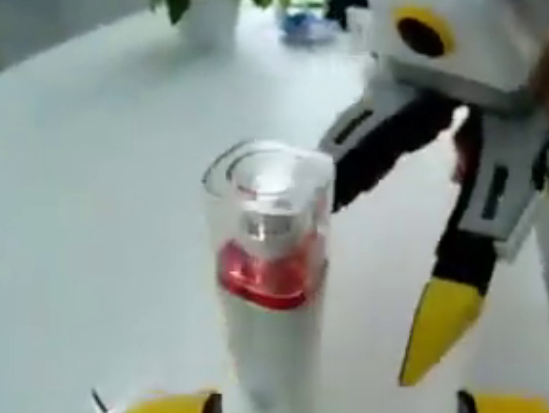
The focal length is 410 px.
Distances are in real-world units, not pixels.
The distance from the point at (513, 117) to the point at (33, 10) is 130.4 inches.
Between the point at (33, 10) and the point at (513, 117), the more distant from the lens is the point at (33, 10).
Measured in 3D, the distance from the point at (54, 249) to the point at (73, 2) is 109.1 inches.
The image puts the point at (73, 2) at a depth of 92.2 inches.
